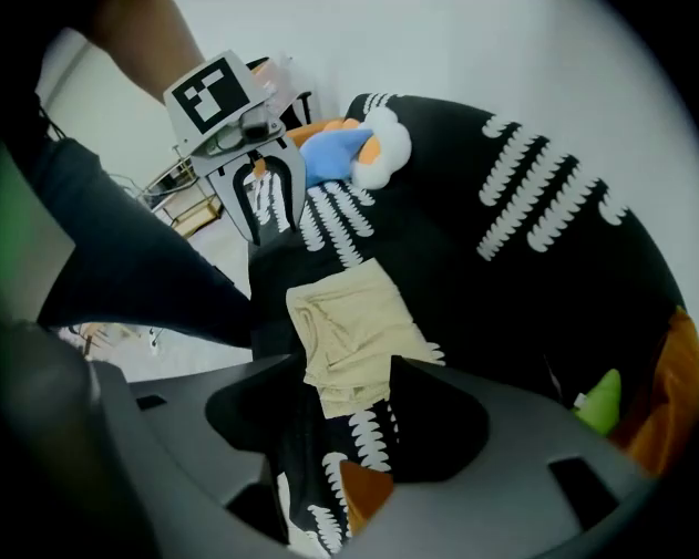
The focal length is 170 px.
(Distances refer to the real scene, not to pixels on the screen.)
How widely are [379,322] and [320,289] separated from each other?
133mm

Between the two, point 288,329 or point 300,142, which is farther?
point 300,142

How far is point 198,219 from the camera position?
4.201ft

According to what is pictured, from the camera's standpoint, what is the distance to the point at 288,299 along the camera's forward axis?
0.33 metres

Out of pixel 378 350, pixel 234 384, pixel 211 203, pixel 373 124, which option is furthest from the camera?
pixel 211 203

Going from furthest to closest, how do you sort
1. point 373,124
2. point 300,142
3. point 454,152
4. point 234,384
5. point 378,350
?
point 300,142, point 373,124, point 454,152, point 378,350, point 234,384

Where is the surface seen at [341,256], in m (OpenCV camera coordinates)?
(-0.019, -0.057, 0.401)

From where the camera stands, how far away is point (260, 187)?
0.69 metres

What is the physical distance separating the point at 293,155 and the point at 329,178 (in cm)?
43.3

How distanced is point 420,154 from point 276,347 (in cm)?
61.3

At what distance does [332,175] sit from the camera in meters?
0.51

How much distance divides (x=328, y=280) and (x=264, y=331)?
18.0 centimetres

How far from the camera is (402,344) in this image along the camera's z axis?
0.25 meters

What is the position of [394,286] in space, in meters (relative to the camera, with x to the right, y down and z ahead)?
(0.082, 0.012, 0.296)

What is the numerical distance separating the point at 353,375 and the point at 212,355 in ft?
3.53

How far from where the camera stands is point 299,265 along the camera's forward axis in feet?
1.32

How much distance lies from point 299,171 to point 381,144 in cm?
44.7

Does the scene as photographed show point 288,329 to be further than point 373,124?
No

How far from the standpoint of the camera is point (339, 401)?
224 millimetres

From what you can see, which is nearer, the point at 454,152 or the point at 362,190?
the point at 454,152

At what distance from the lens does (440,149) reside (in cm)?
32.9

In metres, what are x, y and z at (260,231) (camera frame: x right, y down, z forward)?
(-0.292, -0.156, 0.500)

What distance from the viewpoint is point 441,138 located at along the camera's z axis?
0.31 metres
